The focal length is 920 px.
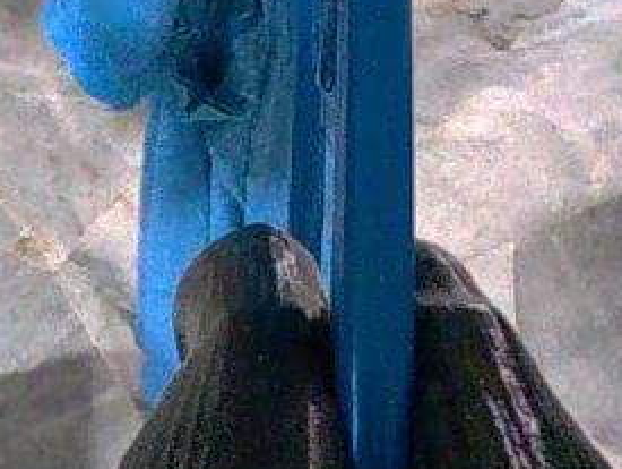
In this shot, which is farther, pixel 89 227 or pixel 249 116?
pixel 89 227

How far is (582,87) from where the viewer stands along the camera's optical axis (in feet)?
3.474

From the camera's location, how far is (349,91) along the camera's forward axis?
74 mm

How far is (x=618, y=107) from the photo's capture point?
3.470 ft

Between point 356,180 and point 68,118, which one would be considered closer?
point 356,180

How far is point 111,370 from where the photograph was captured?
0.823m

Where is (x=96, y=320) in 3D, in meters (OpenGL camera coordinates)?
(-0.200, -0.080, -0.837)

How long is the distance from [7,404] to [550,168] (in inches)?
24.12

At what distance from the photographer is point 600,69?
3.521 feet

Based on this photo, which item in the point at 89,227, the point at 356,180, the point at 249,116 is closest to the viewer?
the point at 356,180

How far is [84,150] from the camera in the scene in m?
0.898

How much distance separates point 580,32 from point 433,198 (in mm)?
295

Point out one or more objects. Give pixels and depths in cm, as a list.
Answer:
- blue bar (367,186): 7.1 cm

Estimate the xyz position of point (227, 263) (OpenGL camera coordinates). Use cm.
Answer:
(-0.7, -0.3, -7.8)

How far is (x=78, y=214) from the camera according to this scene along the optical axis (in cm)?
87.1

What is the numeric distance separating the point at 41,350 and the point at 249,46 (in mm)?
701

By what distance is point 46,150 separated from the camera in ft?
2.916

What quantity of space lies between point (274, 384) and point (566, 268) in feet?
3.099
